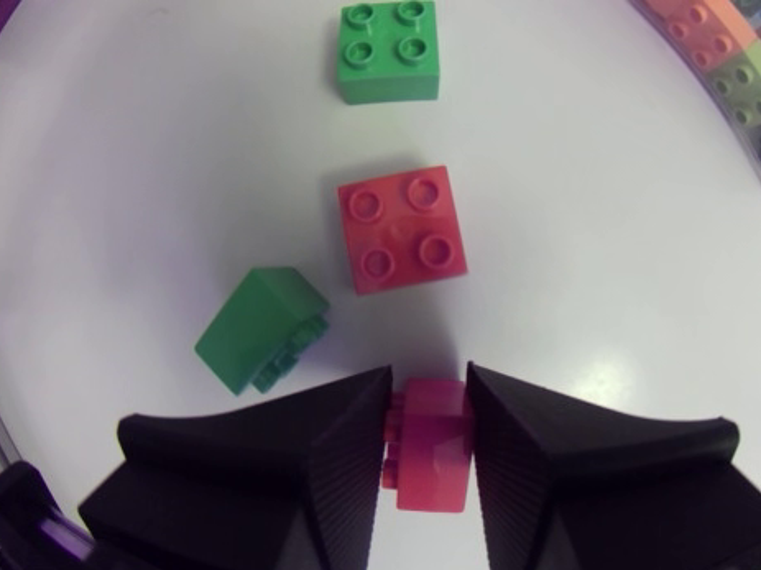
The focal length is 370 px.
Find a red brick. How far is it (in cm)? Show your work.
Position in the image: (401, 229)
Endpoints: (389, 174), (411, 284)
Span in the image = sqrt((411 - 389)**2 + (284 - 174)**2) = 112 px
True span ~ 3.1 cm
Distance = focal length * true span / span in the image = 370 * 3.1 / 112 = 10.2 cm
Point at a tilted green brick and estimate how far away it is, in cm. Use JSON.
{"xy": [262, 329], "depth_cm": 9.0}
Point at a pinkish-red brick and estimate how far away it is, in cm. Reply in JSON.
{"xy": [428, 452], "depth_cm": 8.8}
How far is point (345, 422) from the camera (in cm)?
6.0
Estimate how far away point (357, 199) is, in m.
0.10
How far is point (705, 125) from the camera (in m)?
0.12
